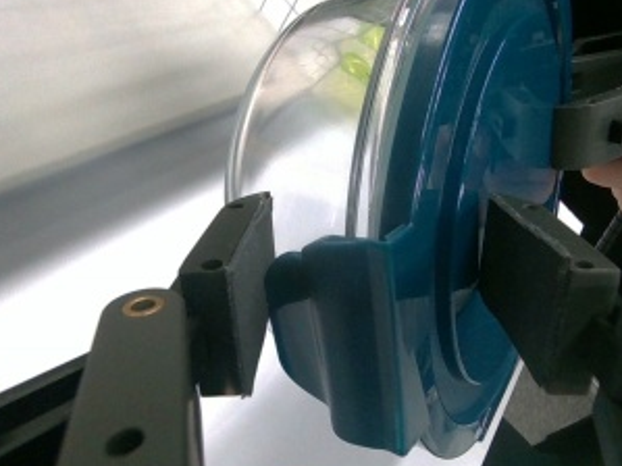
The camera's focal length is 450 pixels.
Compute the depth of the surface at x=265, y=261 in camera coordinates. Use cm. About 10.3 cm.
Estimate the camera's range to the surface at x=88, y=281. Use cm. Close to 23.6 cm.
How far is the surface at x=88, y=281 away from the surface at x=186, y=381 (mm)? Straight line: 201 mm.
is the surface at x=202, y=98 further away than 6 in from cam yes
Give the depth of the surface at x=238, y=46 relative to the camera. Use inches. The surface at x=238, y=46 sits about 14.0 in away.
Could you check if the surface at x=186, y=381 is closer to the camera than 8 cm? yes
